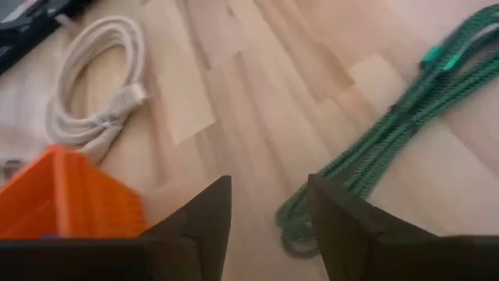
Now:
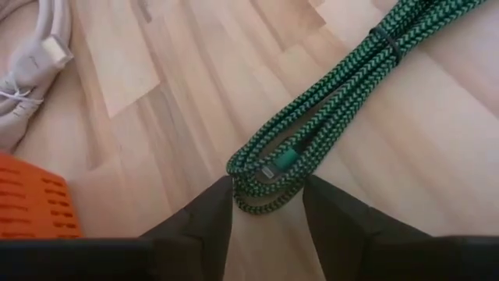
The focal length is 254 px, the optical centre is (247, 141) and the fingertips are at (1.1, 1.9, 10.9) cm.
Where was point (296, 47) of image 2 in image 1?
[329, 101]
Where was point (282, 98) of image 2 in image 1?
[315, 143]
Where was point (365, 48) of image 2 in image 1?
[387, 122]
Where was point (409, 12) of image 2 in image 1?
[422, 92]
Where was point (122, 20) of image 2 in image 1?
[187, 66]
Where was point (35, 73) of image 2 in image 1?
[121, 108]
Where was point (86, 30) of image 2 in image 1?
[157, 72]
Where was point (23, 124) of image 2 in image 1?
[107, 145]
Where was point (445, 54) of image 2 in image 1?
[459, 120]
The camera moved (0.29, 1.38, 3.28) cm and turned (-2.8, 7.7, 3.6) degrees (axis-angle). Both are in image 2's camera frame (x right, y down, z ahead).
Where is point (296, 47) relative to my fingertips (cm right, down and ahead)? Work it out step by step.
In image 1: (329, 101)
Lens distortion: small
Corrected for the turn = (329, 101) rotated by (2.8, -7.7, -3.6) degrees = (290, 86)
Shift in y = 86 - 47 = 39 px
Pixels from centre = 86 - 141 = -55 px
Depth = (focal length * move down - pixels from centre * move ahead) / shift = (254 * 1.38 - (-55) * 3.28) / 39 = (350.52 - (-180.4)) / 39 = 530.92 / 39 = 13.6 cm
Right of the camera = (x - centre x) * depth / focal length = (296 - 247) * 13.6 / 254 = 2.6 cm
Down from the camera = (y - centre y) * depth / focal length = (47 - 141) * 13.6 / 254 = -5.0 cm
Offset = (right, down, depth) - fingertips = (2.6, -5.0, 13.6) - (1.1, 1.9, 10.9) = (1.5, -6.9, 2.7) cm
Would the fingertips close on that exact spot? no
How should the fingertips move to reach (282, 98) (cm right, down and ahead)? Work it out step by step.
In image 1: (315, 143)
Lens distortion: small
Corrected for the turn = (315, 143) rotated by (2.8, -7.7, -3.6) degrees = (279, 128)
Shift in y = 128 - 98 = 30 px
Pixels from centre = 128 - 141 = -13 px
Depth = (focal length * move down - pixels from centre * move ahead) / shift = (254 * 1.38 - (-13) * 3.28) / 30 = (350.52 - (-42.64)) / 30 = 393.16 / 30 = 13.1 cm
Right of the camera = (x - centre x) * depth / focal length = (282 - 247) * 13.1 / 254 = 1.8 cm
Down from the camera = (y - centre y) * depth / focal length = (98 - 141) * 13.1 / 254 = -2.2 cm
Offset = (right, down, depth) - fingertips = (1.8, -2.2, 13.1) - (1.1, 1.9, 10.9) = (0.7, -4.1, 2.2) cm
Would the fingertips close on that exact spot? no
